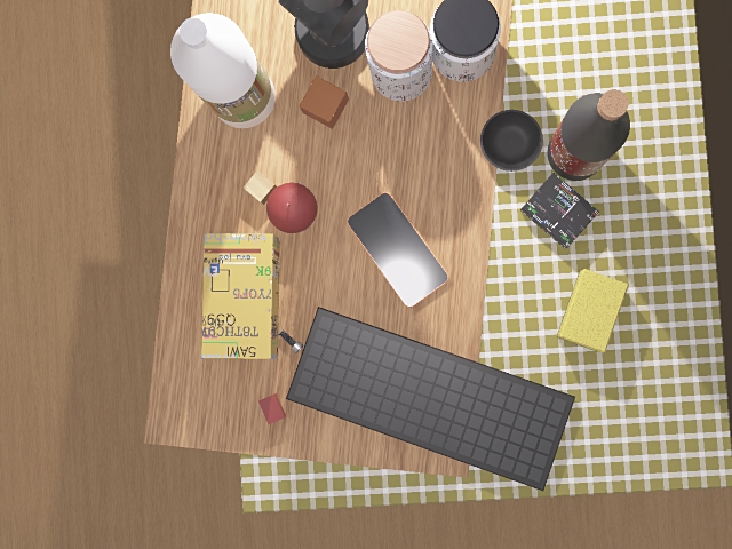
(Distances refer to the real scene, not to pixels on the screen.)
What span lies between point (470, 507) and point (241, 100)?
1.278 meters

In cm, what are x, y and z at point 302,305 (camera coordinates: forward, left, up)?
(144.5, 8.5, -4.2)

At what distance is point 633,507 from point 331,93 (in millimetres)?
1299

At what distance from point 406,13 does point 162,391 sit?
592 millimetres

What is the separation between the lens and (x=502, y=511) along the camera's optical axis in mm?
2307

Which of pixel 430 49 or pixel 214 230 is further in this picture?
pixel 214 230

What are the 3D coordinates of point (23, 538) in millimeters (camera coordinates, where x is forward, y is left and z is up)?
(2366, 753, -580)

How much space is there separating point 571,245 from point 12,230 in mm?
1449

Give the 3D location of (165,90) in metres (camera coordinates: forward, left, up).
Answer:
(2.408, 0.449, 0.411)

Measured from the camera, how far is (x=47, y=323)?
2392mm

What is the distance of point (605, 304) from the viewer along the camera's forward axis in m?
1.383

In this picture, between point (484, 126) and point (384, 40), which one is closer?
point (384, 40)

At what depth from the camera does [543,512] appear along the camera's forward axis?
7.552 ft

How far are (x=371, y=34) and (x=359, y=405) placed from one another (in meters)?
0.476

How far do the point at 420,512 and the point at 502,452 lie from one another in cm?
95.9

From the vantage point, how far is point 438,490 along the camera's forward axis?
142.1 cm

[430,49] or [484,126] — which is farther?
[484,126]

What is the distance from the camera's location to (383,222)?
143.7 centimetres

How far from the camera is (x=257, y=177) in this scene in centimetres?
142.8

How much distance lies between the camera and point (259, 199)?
142.6 centimetres

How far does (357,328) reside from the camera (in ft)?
4.663
